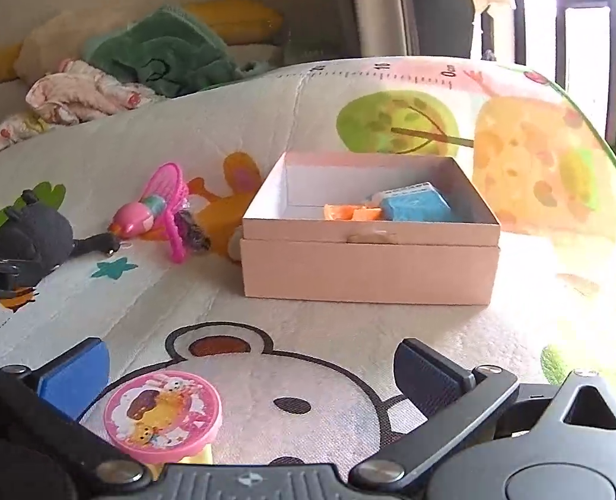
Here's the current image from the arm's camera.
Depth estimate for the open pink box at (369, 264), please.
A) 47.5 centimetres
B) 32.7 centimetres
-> B
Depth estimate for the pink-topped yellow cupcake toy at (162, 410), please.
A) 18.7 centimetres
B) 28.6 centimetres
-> A
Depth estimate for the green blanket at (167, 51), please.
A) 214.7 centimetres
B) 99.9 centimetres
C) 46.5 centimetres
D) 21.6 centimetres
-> B
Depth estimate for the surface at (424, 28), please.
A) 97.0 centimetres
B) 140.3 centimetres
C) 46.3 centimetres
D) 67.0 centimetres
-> A
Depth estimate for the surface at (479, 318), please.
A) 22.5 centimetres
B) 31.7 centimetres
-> B
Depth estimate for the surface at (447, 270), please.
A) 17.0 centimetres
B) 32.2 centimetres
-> B
